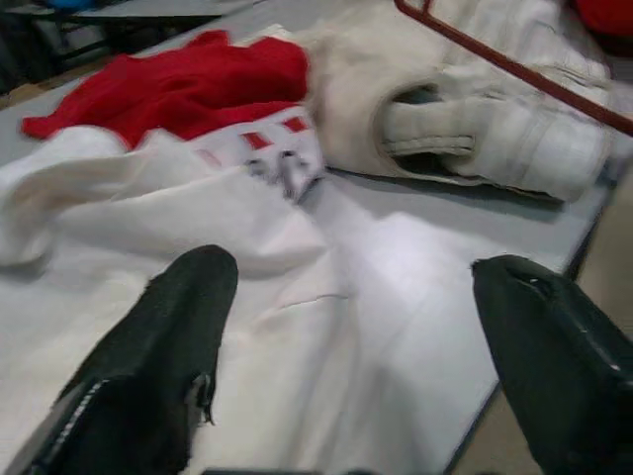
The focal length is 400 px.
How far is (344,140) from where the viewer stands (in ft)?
0.776

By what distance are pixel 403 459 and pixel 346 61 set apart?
23.3 centimetres

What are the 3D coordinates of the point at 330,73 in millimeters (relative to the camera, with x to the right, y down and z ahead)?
(8, -109, 265)

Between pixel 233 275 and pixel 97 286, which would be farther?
pixel 97 286

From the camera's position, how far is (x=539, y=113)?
187mm

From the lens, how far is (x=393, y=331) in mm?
165

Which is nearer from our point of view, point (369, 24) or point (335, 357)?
point (335, 357)

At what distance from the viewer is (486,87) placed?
24.8 cm

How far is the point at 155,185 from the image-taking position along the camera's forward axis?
16.5 centimetres

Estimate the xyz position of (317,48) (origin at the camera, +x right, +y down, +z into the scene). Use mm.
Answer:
(-1, -139, 293)

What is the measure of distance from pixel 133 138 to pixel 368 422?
6.68 inches

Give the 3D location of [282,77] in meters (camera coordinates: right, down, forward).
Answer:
(-0.024, -0.103, 0.258)

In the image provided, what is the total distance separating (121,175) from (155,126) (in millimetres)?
51

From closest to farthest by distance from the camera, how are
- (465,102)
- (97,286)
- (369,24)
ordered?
(97,286)
(465,102)
(369,24)

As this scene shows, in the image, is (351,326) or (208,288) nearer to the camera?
(208,288)

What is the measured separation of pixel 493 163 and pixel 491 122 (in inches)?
0.79

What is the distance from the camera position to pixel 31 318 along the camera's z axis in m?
0.144

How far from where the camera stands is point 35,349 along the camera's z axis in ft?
0.455

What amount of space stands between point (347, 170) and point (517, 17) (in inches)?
8.06

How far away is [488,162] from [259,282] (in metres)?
0.123

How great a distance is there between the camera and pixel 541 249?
0.185 metres

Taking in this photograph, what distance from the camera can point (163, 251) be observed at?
152 mm

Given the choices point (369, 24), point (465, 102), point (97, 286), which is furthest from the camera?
point (369, 24)
